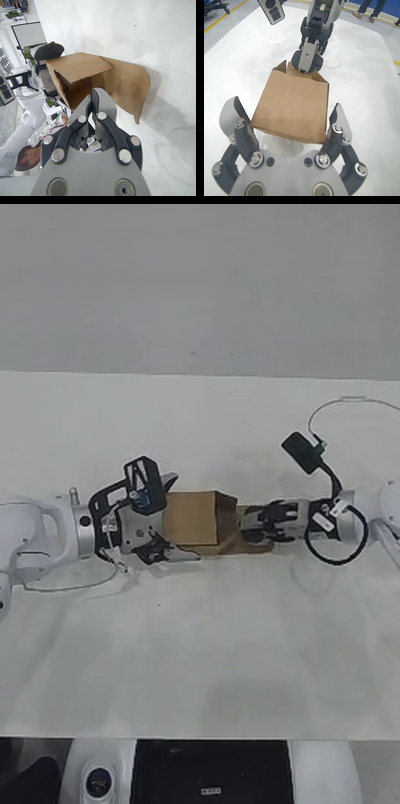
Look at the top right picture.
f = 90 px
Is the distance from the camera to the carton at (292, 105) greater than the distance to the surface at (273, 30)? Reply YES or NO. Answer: NO.
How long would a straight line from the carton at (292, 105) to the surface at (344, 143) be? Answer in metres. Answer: roughly 0.061 metres
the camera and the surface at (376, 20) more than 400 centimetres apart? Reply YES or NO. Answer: NO.
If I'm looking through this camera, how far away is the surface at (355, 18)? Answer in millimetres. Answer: Depth: 1927 millimetres.
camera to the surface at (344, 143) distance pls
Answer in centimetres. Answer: Roughly 8.2 centimetres from the viewpoint.
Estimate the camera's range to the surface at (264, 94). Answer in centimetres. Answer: 10.0 centimetres, roughly.
